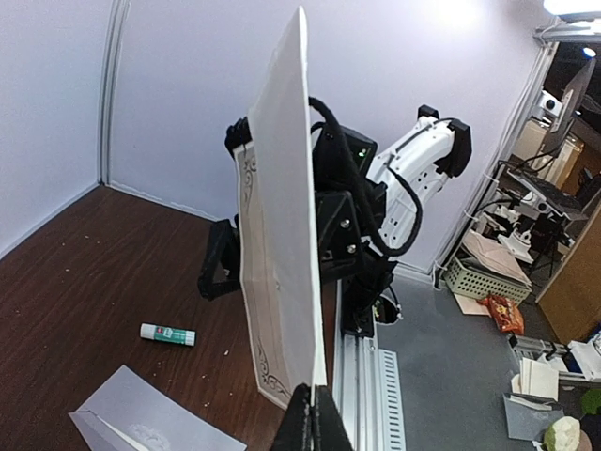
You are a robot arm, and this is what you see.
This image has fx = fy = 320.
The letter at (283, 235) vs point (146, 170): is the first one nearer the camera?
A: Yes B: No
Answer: A: Yes
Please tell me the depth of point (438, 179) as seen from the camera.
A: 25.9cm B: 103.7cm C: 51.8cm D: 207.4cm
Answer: C: 51.8cm
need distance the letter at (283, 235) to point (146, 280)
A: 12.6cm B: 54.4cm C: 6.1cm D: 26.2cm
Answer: B: 54.4cm
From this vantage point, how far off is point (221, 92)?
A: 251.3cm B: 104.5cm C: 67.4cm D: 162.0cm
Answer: C: 67.4cm
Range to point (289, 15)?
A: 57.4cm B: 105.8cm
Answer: A: 57.4cm
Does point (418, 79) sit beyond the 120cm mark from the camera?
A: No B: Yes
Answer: A: No
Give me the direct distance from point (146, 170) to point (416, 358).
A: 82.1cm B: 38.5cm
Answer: A: 82.1cm
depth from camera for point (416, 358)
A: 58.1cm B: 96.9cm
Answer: A: 58.1cm
